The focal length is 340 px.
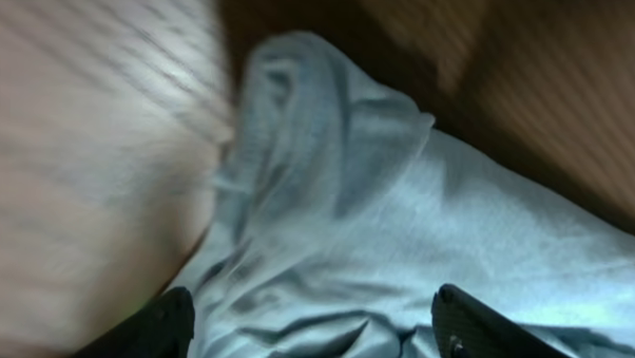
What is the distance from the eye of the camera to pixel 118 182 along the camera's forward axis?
0.397 ft

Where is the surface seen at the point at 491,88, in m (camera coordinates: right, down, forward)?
(0.057, -0.030, 0.113)

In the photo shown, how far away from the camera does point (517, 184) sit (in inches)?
5.09

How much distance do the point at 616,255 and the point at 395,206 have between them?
106 mm

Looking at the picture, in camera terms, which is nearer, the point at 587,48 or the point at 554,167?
the point at 587,48

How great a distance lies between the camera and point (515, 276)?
0.492 ft

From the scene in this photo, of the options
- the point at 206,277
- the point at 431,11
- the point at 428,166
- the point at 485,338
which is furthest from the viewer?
the point at 206,277

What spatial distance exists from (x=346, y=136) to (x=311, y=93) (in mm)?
19

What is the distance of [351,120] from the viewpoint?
109 millimetres

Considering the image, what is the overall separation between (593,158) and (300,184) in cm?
11.6

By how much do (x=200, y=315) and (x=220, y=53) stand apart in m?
0.118

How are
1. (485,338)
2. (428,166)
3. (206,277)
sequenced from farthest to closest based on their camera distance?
(206,277) → (428,166) → (485,338)

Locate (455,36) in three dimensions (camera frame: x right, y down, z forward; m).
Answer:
(0.041, -0.042, 0.102)

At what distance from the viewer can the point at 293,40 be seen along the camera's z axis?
0.096 meters

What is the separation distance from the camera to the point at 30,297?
15.2 centimetres

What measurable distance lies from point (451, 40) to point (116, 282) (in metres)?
0.165

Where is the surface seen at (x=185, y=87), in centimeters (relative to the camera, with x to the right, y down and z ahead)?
(-4.0, -2.8, 10.3)

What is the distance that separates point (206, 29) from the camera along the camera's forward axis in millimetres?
94

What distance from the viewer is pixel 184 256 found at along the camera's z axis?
14.5 centimetres

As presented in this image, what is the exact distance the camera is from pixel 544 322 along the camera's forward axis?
0.173m

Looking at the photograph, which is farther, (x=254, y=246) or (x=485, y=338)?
(x=254, y=246)

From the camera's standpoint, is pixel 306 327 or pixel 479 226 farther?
pixel 306 327
